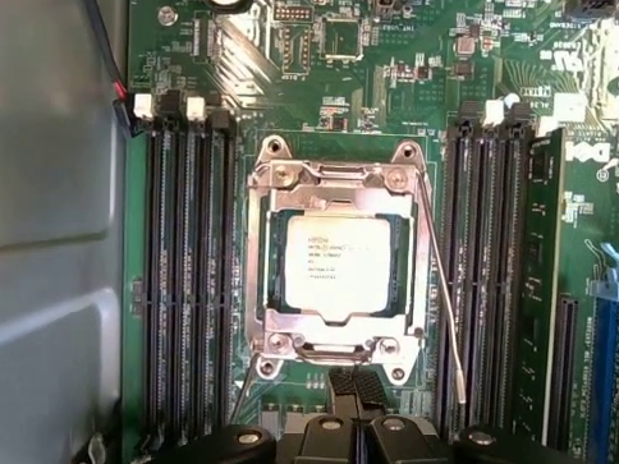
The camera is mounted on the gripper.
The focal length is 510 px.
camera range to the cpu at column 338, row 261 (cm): 20.8
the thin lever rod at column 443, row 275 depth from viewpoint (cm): 21.2
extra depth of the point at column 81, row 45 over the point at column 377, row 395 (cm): 4.2
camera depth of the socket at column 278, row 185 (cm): 20.9
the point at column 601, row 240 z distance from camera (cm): 21.3
